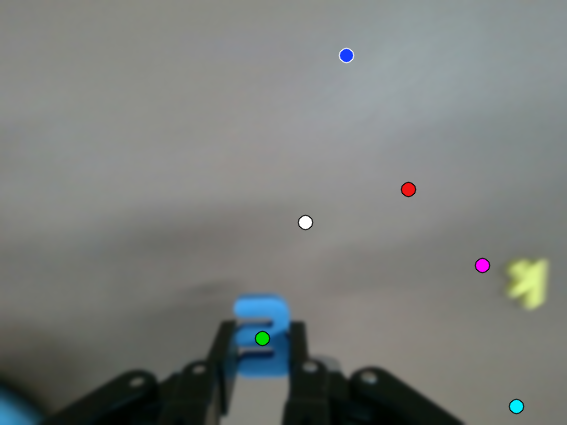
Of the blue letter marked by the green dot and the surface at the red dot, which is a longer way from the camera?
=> the surface at the red dot
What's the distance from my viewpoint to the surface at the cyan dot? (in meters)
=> 0.26 m
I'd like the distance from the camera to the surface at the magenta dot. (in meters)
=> 0.24 m
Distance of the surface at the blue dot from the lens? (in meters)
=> 0.22 m
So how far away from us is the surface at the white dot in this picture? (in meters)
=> 0.24 m
